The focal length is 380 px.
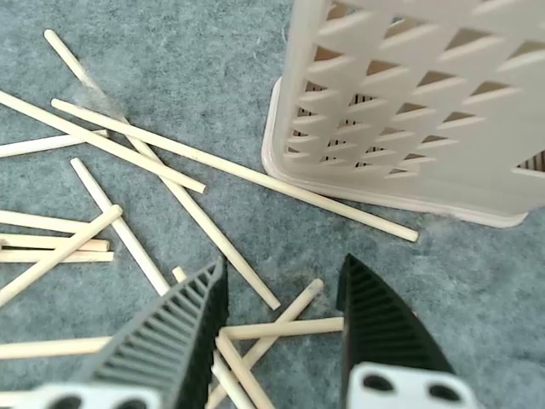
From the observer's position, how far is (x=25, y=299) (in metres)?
0.186

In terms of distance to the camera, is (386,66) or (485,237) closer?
(386,66)

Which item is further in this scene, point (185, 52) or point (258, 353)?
point (185, 52)

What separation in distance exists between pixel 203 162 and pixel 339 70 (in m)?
0.104

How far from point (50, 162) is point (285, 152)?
0.419ft

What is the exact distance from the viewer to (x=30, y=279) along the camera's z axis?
180 mm

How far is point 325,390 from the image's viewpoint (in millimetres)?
179

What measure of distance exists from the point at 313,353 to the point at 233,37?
187mm

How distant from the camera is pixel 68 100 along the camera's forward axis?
0.219 meters

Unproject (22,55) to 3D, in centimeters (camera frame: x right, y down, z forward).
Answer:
(-15.0, -9.1, 23.1)

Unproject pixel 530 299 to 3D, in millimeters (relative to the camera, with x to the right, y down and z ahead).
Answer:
(132, 47, 197)

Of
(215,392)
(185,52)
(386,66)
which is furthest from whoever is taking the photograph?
(185,52)

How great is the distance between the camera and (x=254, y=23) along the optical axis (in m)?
0.241

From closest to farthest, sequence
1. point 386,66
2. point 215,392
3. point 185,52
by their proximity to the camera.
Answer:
point 386,66 → point 215,392 → point 185,52

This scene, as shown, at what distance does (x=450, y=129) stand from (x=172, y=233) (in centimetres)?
13.7

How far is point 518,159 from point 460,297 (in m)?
0.077

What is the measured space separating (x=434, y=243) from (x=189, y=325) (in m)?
0.150

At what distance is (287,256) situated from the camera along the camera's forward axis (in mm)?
197

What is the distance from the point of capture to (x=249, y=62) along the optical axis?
232 mm

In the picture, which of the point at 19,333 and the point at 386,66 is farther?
the point at 19,333

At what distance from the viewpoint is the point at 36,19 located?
0.244m

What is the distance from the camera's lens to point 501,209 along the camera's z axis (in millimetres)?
199

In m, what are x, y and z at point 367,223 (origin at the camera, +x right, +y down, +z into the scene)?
(0.051, 0.009, 0.203)
